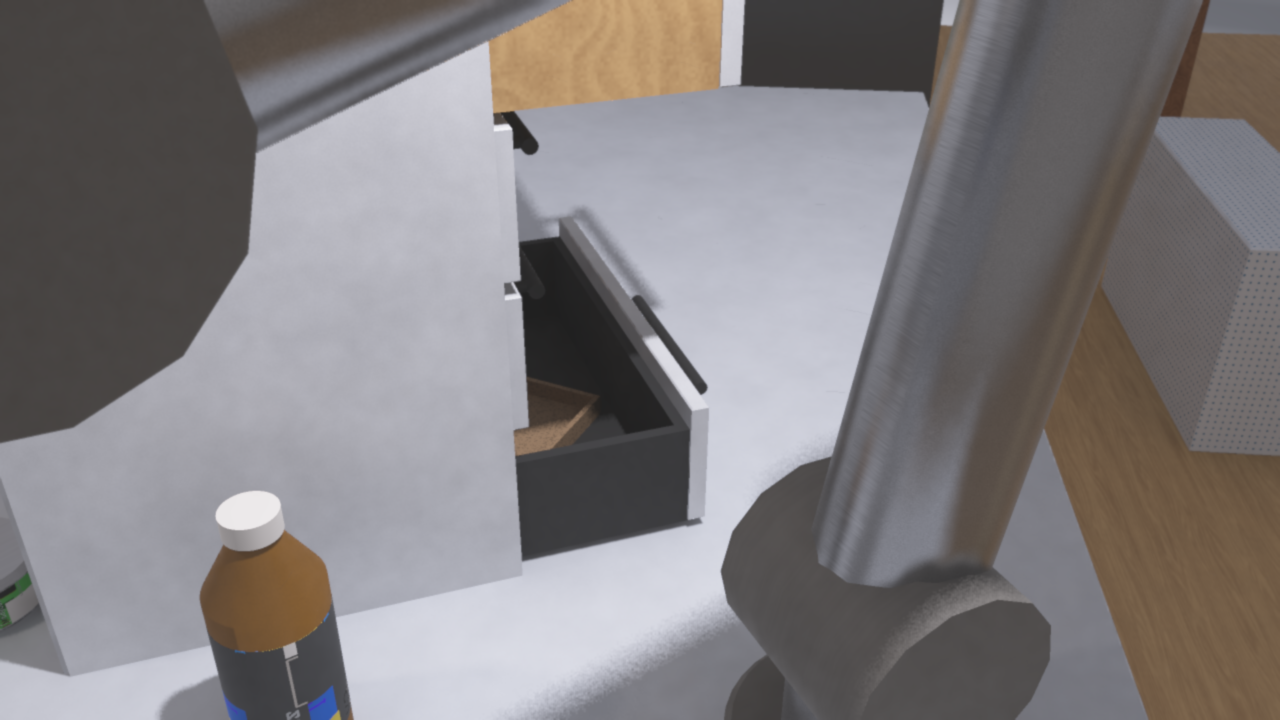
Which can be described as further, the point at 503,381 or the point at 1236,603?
the point at 1236,603

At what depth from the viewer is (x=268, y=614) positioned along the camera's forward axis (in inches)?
21.90

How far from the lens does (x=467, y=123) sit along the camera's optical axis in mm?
587

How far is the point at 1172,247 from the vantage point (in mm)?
2403

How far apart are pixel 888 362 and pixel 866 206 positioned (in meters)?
0.821

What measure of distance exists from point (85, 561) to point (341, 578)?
142 mm

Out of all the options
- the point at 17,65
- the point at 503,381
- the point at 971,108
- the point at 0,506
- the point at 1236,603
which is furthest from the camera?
the point at 1236,603

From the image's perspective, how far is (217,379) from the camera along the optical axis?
611mm

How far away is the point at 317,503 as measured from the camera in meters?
0.669

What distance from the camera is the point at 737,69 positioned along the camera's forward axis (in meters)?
0.632

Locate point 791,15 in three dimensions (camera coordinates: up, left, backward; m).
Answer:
(0.518, -0.228, -1.733)

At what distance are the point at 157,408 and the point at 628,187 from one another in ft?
2.533

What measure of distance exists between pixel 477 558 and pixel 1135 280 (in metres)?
2.272

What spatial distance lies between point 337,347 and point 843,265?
0.636 m

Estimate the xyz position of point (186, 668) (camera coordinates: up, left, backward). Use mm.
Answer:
(-181, 267, -678)

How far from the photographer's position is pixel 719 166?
1.363 m

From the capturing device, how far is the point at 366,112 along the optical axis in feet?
1.860

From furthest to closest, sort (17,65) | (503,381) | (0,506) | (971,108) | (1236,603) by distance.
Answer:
(1236,603) > (0,506) > (503,381) > (971,108) > (17,65)

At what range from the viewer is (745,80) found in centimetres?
179.0

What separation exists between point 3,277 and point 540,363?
0.758 meters

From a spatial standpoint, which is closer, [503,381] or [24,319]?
[24,319]

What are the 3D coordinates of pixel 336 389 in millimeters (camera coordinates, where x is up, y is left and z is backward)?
(-16, 168, -637)

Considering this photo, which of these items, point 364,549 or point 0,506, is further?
point 0,506
